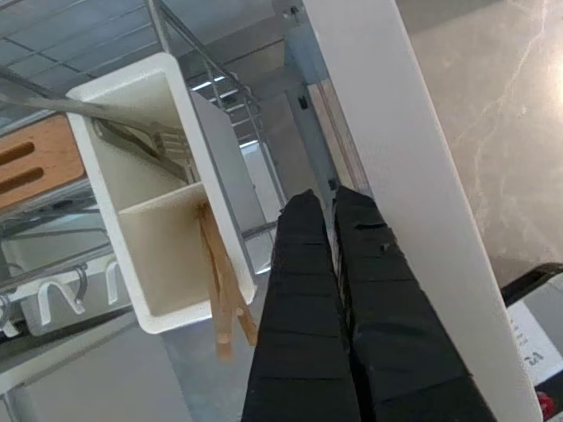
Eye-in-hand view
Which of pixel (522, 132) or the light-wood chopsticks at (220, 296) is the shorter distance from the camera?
the light-wood chopsticks at (220, 296)
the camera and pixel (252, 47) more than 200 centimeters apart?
no
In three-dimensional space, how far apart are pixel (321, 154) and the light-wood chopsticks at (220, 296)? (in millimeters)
558 millimeters
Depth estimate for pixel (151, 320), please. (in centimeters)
32.9 centimeters
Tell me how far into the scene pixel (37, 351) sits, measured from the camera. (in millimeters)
572 millimeters
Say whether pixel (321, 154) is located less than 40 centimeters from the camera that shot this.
no
